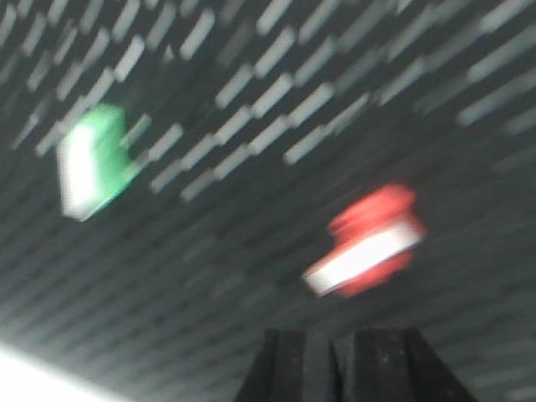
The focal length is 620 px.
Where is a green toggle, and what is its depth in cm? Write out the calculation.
Position in the image: (95, 159)
Edges: (81, 118), (105, 205)
Size in the image = sqrt((105 - 81)**2 + (205 - 118)**2) = 90 px
Physical size ~ 4.1 cm
Distance = focal length * physical size / size in the image = 620 * 4.1 / 90 = 28.2 cm
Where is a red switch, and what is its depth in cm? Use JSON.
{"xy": [369, 242], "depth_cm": 25.6}
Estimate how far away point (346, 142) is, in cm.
24.0
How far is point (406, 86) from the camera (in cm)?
22.4
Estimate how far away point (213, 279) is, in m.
0.292
